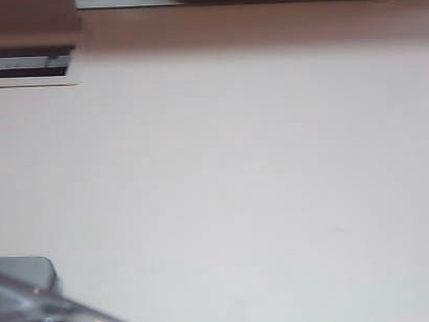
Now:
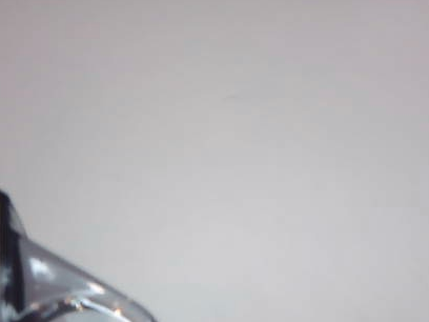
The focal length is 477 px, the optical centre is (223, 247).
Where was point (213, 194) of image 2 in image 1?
[333, 319]
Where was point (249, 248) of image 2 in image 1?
out of view
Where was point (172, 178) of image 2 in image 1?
[294, 302]
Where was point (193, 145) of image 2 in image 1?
[310, 271]
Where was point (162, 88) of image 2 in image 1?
[275, 216]
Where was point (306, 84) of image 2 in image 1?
[406, 215]
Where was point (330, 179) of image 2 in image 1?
out of view
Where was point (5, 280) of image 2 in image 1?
moved
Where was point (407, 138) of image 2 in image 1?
out of view
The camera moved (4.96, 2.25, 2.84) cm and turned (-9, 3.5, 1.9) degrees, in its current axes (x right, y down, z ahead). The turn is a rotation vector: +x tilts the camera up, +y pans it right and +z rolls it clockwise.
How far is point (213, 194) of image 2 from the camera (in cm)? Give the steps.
Same point in image 1: (333, 319)
Lens distortion: small
Corrected for the turn = (333, 319) rotated by (9, -3.5, -1.9) degrees = (303, 240)
Shift in x = 303 - 213 = 90 px
Pixels from centre = 303 - 223 = 80 px
Depth = (focal length × move right - pixels from centre × move ahead) / shift = (477 × 4.96 - 80 × 2.84) / 90 = (2365.92 - 227.2) / 90 = 2138.72 / 90 = 23.8 cm
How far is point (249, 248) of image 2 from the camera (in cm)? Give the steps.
Same point in image 1: out of view, so can't triangulate
Estimated depth ≈ 22.2 cm
